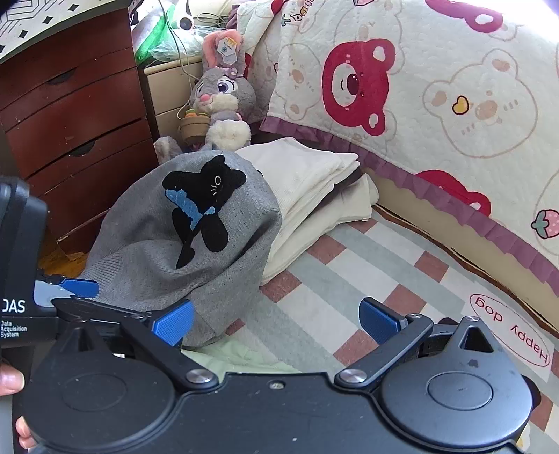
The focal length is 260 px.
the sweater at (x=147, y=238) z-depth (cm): 41.8
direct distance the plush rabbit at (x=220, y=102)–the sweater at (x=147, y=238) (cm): 43.2
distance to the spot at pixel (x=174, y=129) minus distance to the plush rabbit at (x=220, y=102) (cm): 9.8
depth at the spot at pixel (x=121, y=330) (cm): 7.6
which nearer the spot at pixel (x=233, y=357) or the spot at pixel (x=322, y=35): spot at pixel (x=233, y=357)
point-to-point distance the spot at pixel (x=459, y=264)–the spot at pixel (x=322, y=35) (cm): 63.4
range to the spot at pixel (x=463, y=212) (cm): 43.3
